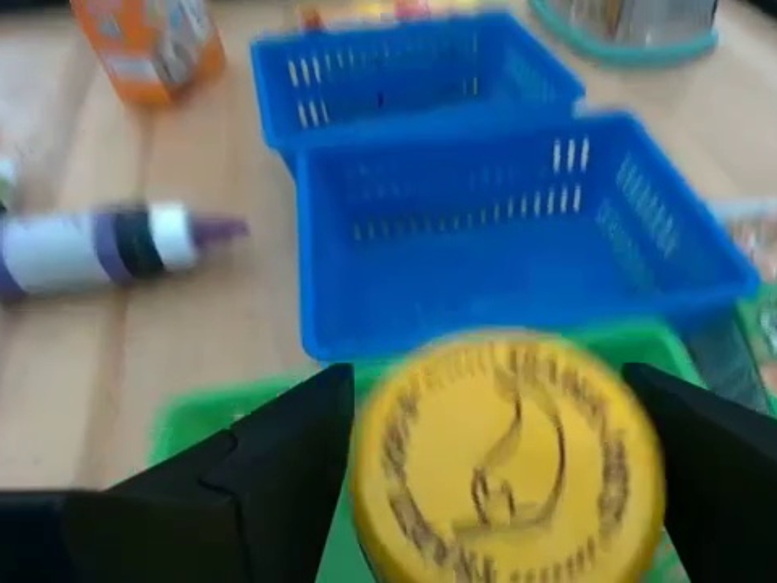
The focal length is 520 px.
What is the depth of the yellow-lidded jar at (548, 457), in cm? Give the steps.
Real span ~ 4.3 cm
Edge pixels: (352, 457), (662, 457)
Span in pixels = 662 - 352 = 310 px
Distance from the camera = focal length * real span / span in pixels = 520 * 4.3 / 310 = 7.2 cm
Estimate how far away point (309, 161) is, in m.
0.220
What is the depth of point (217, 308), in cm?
24.0
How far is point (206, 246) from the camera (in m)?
0.266
